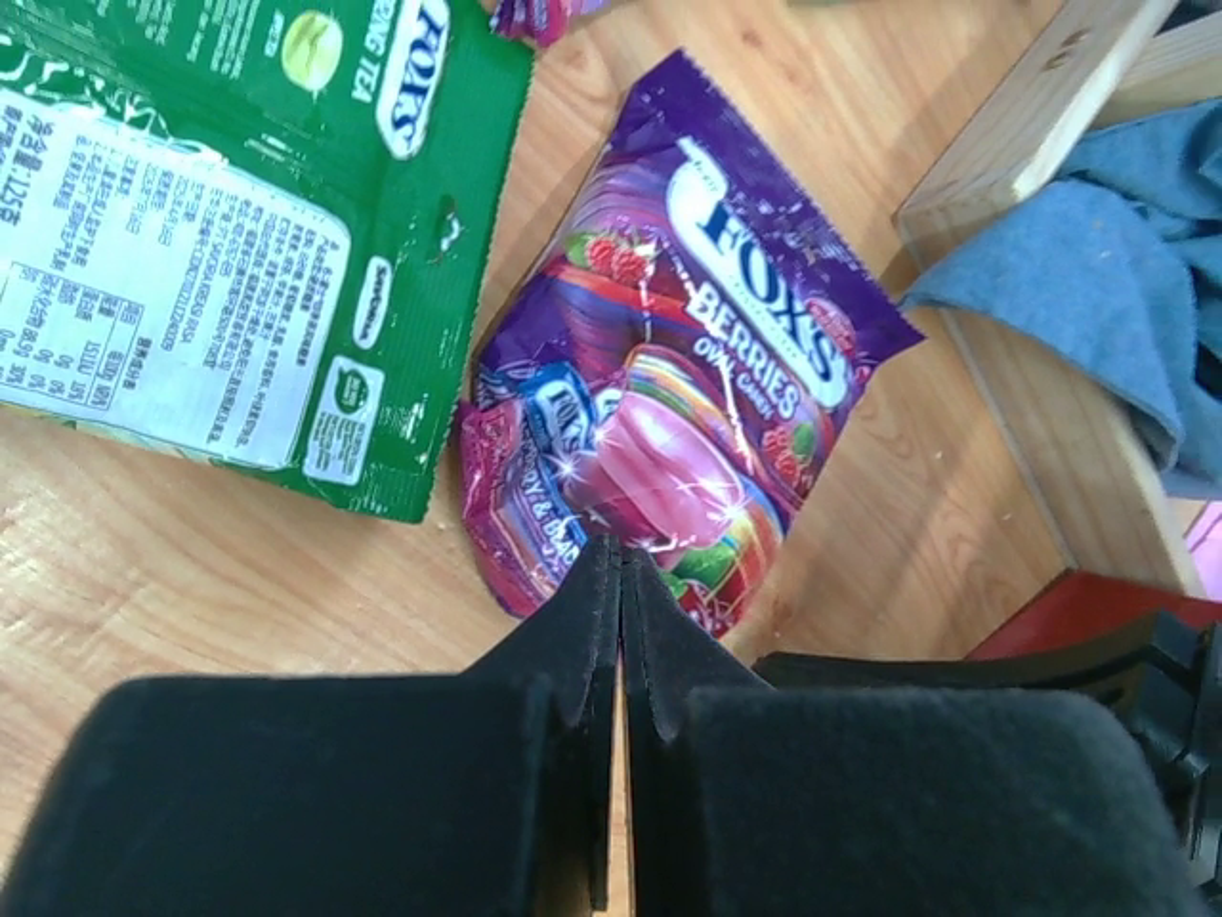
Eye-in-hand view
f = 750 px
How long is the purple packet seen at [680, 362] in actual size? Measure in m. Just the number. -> 0.162
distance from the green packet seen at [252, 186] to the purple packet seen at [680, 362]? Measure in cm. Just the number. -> 11.5
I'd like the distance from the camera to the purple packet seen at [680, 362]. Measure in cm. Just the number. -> 21.5
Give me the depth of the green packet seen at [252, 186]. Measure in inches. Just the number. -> 6.0
